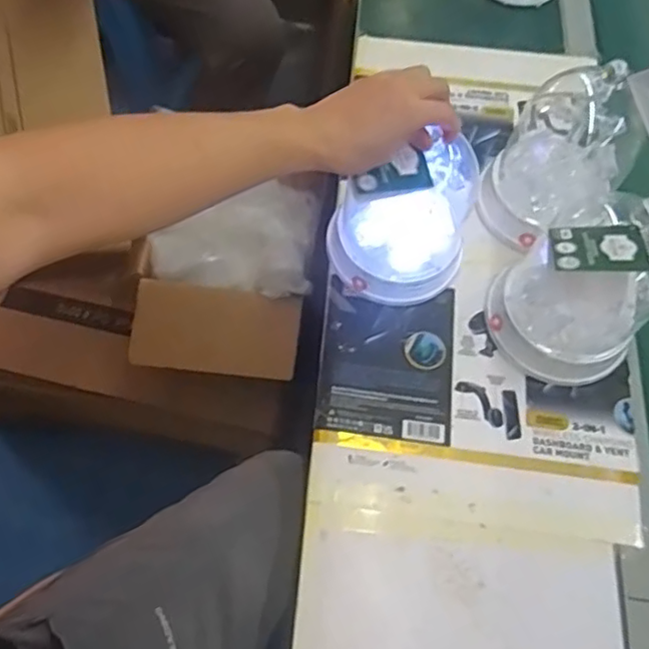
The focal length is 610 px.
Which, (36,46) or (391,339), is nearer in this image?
(391,339)

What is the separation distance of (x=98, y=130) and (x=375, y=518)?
42.5 cm

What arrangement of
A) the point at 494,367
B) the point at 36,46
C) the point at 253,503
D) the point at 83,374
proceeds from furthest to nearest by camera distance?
the point at 83,374, the point at 36,46, the point at 494,367, the point at 253,503

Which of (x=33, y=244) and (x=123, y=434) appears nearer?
(x=33, y=244)

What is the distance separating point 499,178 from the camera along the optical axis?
0.750 metres

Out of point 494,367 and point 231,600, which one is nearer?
point 231,600

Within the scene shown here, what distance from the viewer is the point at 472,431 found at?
0.642 metres

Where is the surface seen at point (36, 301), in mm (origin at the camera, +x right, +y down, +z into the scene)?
(-569, -45, 1195)

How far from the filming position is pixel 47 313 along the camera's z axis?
119.4cm

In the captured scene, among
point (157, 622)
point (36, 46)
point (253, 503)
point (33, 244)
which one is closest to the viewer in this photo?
point (33, 244)

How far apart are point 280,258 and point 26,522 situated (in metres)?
0.778

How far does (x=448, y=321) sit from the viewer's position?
2.273 feet

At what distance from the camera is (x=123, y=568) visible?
0.538 metres

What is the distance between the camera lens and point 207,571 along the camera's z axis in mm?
549

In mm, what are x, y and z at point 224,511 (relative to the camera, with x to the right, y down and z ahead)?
(-97, 182, 597)

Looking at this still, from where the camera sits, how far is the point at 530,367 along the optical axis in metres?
0.661

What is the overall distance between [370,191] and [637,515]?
412 mm

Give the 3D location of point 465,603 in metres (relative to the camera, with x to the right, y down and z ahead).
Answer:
(0.129, 0.256, 0.570)

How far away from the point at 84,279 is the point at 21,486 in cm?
43.7

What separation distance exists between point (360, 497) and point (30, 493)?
893 mm

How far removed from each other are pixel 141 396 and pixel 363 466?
70.1cm

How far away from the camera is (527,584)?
0.583 m

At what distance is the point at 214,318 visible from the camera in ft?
3.168
